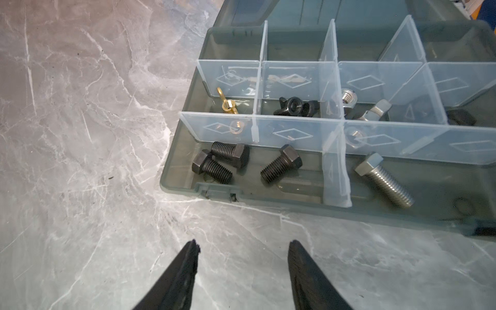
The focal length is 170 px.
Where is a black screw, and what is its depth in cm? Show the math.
Location: (205, 165)
Endpoints: (194, 158), (231, 173)
Span in pixels = √((231 − 194)² + (173 − 158)²) = 40 px
Physical span ≈ 4.0 cm
Distance from the camera = focal length × physical span ÷ span in pixels = 170 × 4.0 ÷ 40 = 17.0 cm
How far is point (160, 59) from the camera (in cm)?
28.7
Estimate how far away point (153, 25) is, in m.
0.328
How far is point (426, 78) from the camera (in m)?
0.149
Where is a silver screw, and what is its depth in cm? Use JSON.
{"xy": [369, 168], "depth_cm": 15.8}
